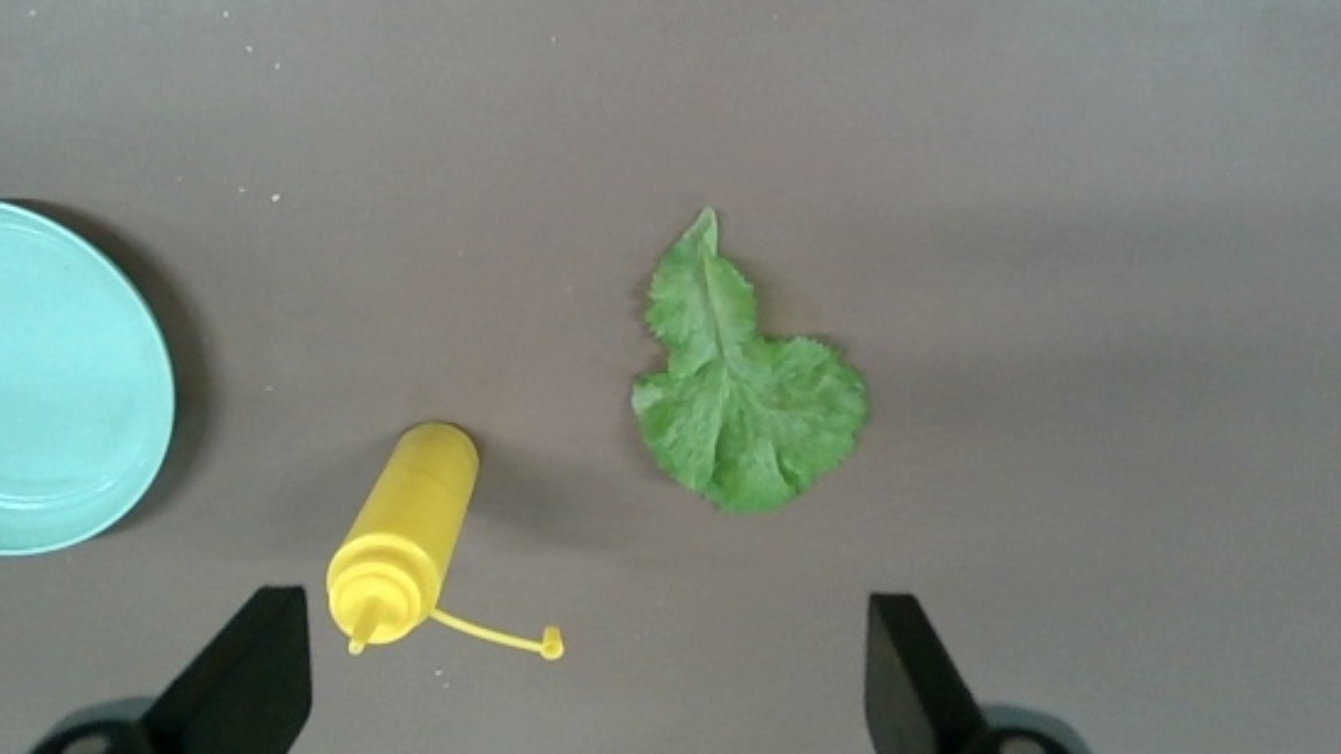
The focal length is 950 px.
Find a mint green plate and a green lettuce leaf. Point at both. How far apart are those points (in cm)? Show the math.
Mint green plate: pixel (18, 352), depth ≈ 51.3 cm
Green lettuce leaf: pixel (747, 413), depth ≈ 52.3 cm
Gap across the image ≈ 39.9 cm
Depth gap = 52.3 − 51.3 = 1.0 cm
Straight-line distance = √(gap across the image² + depth gap²) = √(39.9² + 1.0²) = 39.9 cm
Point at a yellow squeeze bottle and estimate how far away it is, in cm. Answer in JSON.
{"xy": [394, 558], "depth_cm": 38.3}
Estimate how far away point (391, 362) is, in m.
0.524
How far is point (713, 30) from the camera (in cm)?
48.9
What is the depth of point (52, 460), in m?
0.528
